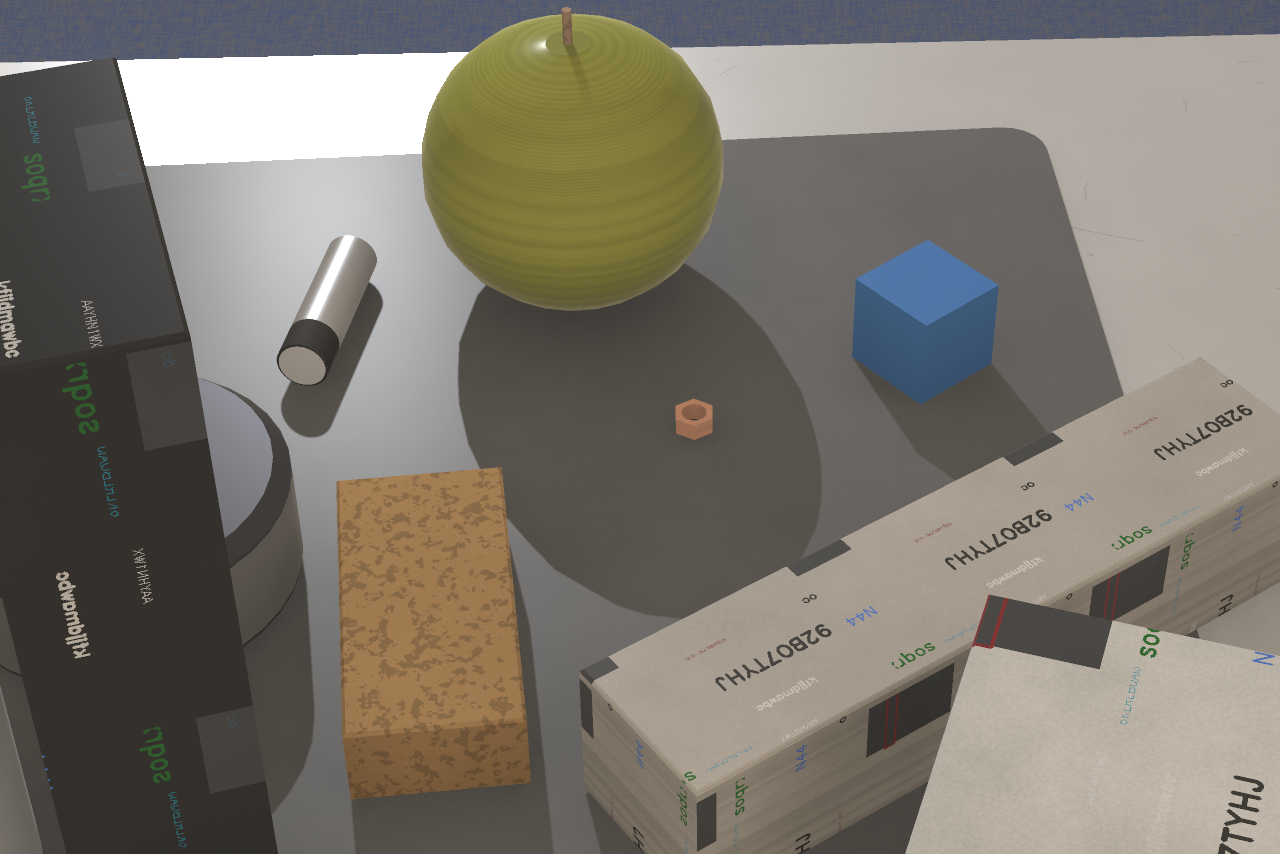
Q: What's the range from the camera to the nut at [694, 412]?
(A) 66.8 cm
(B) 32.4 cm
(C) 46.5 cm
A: (A) 66.8 cm
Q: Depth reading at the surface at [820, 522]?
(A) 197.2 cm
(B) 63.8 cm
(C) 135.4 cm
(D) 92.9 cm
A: (B) 63.8 cm
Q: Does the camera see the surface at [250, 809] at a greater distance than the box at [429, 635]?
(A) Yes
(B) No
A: (B) No
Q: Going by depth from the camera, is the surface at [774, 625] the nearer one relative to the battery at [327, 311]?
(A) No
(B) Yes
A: (B) Yes
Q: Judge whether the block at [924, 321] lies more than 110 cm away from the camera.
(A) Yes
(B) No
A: (B) No
